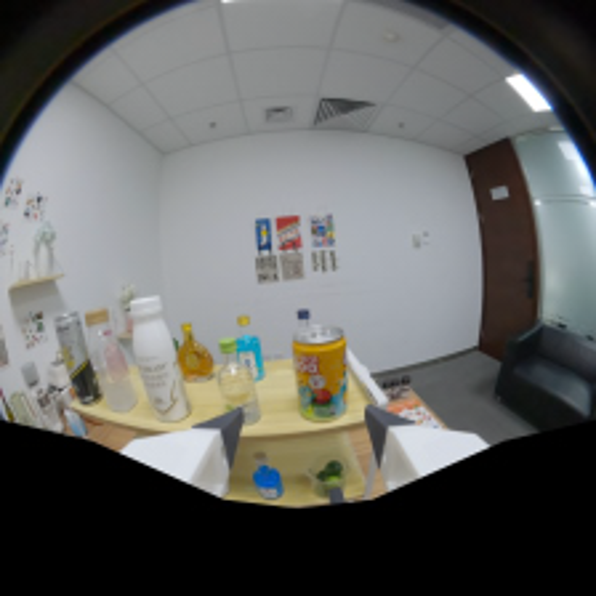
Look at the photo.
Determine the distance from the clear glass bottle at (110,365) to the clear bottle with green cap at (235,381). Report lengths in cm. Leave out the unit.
17.9

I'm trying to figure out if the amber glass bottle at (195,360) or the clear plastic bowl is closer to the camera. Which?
clear plastic bowl

